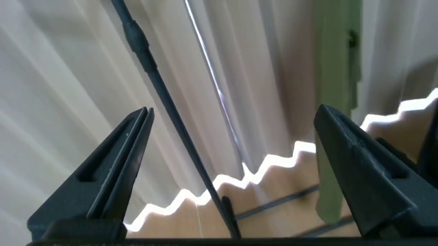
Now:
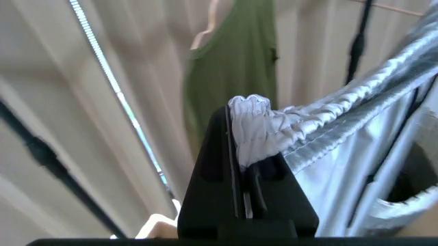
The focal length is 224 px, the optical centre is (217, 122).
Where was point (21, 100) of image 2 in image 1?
[113, 16]
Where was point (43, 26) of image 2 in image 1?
out of view
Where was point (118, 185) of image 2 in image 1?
[192, 127]
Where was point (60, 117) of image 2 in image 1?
hidden
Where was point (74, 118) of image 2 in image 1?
[156, 41]
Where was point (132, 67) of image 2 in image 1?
out of view
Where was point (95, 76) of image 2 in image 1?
out of view
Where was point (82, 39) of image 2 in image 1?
out of view
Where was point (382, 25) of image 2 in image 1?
out of view
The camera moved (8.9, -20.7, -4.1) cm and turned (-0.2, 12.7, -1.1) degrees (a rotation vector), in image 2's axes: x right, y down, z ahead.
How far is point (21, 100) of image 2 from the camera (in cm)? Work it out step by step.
In image 1: (113, 16)
Lens distortion: small
With the camera's turn undone = (113, 16) rotated by (0.2, -12.7, 1.1) degrees = (47, -3)
Shift in y = -3 - 100 = -103 px
Pixels from centre = -3 - 122 = -125 px
Depth = (focal length * move down - pixels from centre * move ahead) / shift = (224 * (-20.7) - (-125) * (-4.1)) / (-103) = (-4636.8 - 512.5) / (-103) = -5149.3 / (-103) = 50.0 cm
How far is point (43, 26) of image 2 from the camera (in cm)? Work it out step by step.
In image 1: out of view, so can't triangulate
Depth by eye: about 43.8 cm
